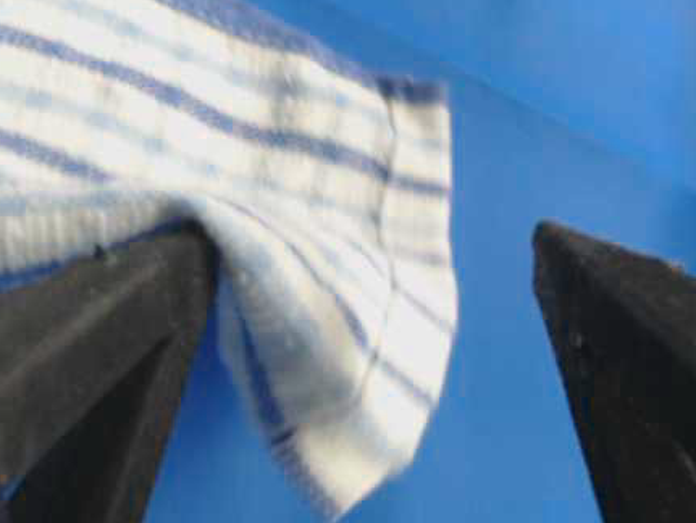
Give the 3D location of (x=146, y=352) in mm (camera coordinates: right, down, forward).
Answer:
(-26, 12, 134)

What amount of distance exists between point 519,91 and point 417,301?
3.43 inches

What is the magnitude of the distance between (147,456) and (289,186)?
4.15 inches

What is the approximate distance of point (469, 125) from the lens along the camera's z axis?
0.279 metres

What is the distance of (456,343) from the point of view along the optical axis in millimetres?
256

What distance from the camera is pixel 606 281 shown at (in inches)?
5.05

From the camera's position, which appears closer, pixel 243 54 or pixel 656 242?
pixel 243 54

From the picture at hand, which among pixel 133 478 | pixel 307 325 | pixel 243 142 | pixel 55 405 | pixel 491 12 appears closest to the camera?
pixel 55 405

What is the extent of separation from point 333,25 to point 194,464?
11.8 centimetres

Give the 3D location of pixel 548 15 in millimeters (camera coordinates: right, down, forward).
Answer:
(61, -75, 307)

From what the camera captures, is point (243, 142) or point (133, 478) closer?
point (133, 478)

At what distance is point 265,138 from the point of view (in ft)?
0.771

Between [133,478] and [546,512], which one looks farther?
[546,512]

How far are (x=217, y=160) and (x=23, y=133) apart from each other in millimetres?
42

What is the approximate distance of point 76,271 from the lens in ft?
0.434

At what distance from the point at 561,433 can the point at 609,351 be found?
0.460ft

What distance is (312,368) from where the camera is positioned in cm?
19.5

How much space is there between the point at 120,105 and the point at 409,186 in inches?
2.77

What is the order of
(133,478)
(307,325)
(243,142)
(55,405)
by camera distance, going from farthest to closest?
(243,142) > (307,325) > (133,478) > (55,405)

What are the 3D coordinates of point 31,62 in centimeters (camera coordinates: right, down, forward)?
(-6.7, -4.2, 21.6)

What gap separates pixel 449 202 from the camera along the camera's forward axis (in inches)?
10.00

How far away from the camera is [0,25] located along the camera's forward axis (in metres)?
0.215

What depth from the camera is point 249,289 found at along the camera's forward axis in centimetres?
18.2
